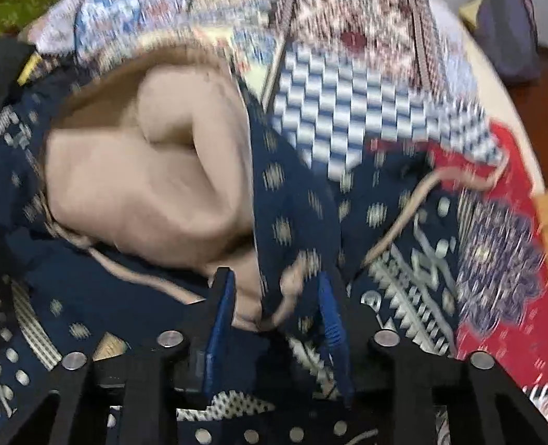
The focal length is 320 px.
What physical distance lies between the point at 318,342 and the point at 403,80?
0.307 m

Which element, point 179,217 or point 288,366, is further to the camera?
point 288,366

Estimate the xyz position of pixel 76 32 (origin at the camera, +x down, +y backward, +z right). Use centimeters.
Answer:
(-33.1, -41.7, -35.6)

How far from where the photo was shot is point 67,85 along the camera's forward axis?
12.28 inches

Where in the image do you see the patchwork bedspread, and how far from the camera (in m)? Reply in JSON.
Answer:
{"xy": [335, 26], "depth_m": 0.356}

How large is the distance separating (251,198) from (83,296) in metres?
0.139

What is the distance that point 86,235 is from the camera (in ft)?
0.617

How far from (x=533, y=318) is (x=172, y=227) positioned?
243mm

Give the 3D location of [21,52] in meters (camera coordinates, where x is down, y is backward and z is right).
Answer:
(-0.229, -0.296, -0.356)

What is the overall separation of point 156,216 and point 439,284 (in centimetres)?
16.4

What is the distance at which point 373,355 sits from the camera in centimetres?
7.4

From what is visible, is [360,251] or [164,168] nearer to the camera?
[164,168]

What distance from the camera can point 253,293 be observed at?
0.151 metres

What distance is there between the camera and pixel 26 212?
0.215 meters

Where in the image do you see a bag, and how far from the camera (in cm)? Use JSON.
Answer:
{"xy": [506, 26], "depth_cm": 81.7}

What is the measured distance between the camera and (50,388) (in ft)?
0.178

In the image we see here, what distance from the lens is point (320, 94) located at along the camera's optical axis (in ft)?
0.913

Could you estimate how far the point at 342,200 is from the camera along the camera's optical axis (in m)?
0.192

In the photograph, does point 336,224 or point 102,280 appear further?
point 102,280

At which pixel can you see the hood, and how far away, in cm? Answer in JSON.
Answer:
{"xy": [158, 168], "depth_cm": 16.1}

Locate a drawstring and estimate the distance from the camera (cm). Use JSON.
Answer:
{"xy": [402, 216], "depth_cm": 19.2}
